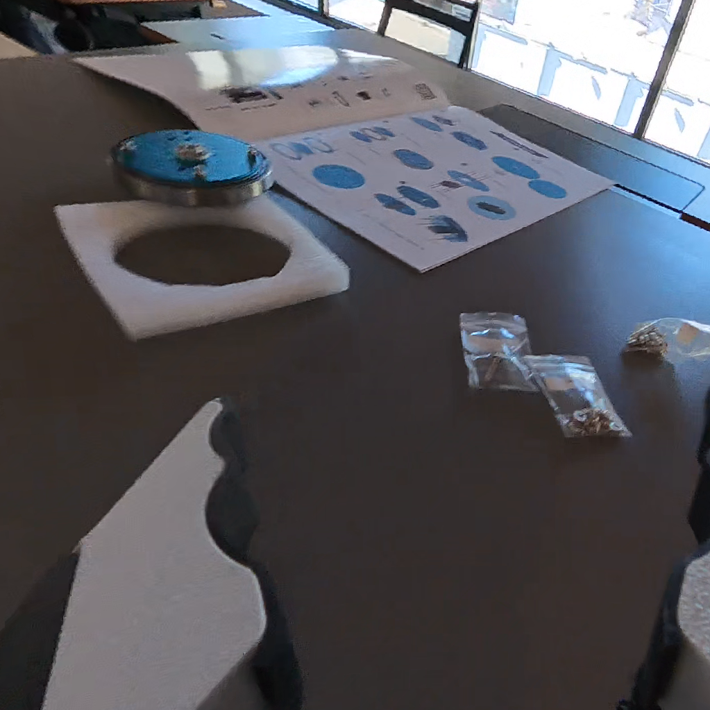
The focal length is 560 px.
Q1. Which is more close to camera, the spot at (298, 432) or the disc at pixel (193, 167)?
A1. spot at (298, 432)

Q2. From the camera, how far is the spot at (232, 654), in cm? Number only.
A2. 7

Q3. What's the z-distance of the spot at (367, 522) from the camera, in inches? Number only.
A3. 9

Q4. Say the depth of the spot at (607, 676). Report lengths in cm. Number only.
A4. 17

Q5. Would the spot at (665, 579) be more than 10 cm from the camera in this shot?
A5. yep

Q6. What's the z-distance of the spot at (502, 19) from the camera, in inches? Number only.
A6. 143

